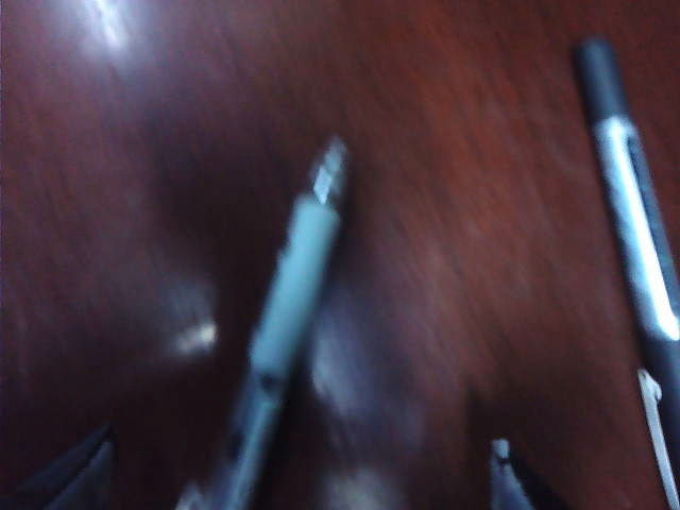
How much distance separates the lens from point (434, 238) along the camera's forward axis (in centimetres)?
12.5

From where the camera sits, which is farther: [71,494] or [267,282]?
[267,282]

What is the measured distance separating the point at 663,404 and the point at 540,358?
3.4 centimetres

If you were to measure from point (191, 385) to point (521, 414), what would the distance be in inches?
3.27

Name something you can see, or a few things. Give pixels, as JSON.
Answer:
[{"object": "clear-barrelled pen", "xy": [287, 319]}]

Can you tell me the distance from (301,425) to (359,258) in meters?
0.043

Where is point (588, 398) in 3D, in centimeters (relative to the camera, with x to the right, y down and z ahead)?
(6.3, 3.8, 12.8)

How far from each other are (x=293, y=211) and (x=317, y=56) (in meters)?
0.041

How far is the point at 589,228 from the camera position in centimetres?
13.1

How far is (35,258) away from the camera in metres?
0.114

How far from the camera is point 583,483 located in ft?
0.413

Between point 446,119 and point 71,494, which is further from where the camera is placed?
point 446,119

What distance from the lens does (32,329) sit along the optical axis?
113 millimetres

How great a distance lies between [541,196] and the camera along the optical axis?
130 millimetres

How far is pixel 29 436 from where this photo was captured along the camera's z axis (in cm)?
11.1

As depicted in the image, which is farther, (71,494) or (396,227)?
(396,227)

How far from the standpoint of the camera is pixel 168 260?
117mm

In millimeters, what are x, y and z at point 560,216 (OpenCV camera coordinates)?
(57, -11, 130)
